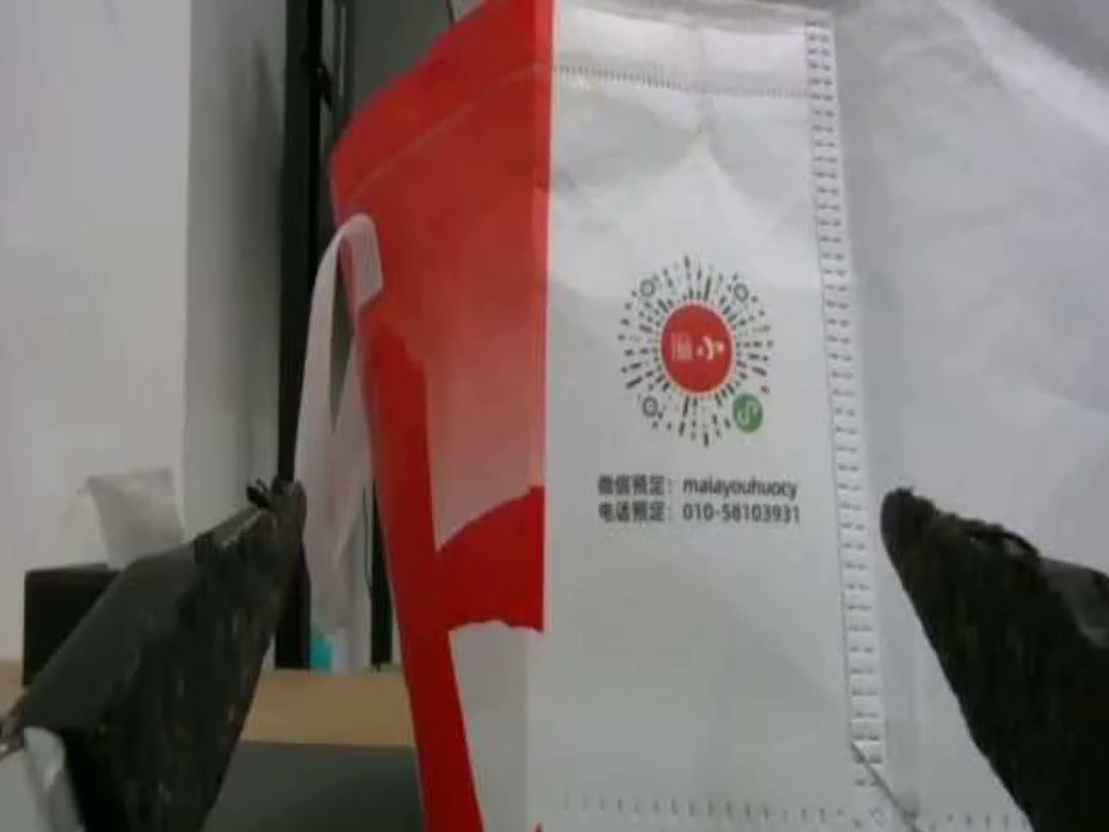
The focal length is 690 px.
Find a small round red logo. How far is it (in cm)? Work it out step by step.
Position in the image: (697, 342)
Edges: (660, 348), (732, 348)
Apparent size = 732 − 660 = 72 px
Actual size ≈ 2.1 cm
Distance from the camera = focal length × actual size ÷ apparent size = 690 × 2.1 ÷ 72 = 20.1 cm
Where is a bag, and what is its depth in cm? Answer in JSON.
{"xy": [693, 736], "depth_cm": 18.8}
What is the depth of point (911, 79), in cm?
21.3
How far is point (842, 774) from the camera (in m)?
0.185
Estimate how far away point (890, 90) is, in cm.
21.4
